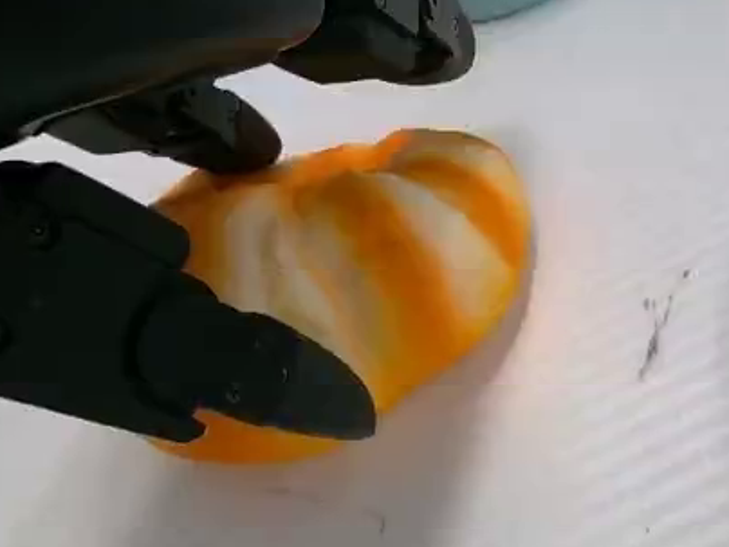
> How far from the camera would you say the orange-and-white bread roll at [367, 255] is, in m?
0.146 m
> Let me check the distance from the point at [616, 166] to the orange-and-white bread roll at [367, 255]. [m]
0.084 m
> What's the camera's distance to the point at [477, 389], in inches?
6.4 in
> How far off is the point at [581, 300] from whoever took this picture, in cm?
16.7 cm
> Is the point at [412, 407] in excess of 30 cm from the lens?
nope
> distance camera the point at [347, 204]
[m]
0.147 m
